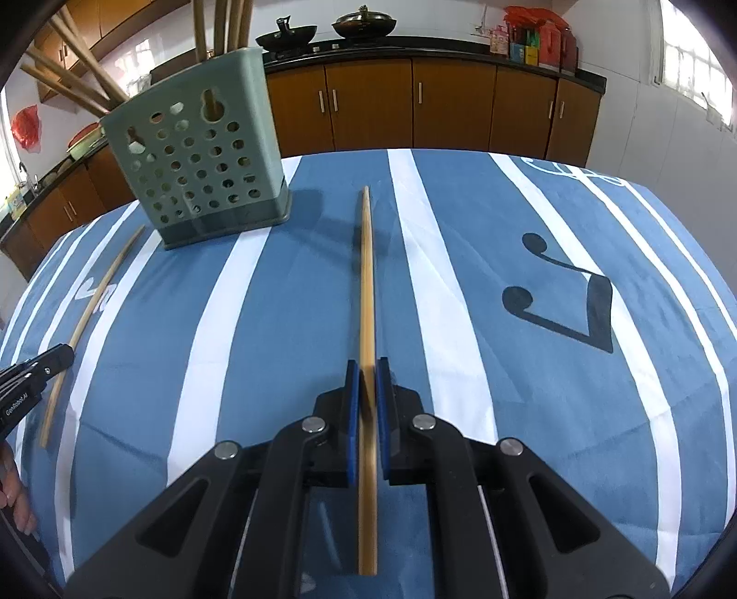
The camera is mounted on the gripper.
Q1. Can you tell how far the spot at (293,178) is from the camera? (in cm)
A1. 27.0 centimeters, roughly.

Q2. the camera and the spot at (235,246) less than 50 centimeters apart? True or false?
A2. true

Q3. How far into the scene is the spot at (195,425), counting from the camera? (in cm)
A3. It's about 11.4 centimeters away.

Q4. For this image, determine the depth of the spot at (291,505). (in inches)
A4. About 1.7 inches from the camera.

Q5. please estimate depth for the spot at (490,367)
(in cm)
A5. Around 12.7 centimeters.

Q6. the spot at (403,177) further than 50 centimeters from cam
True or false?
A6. false

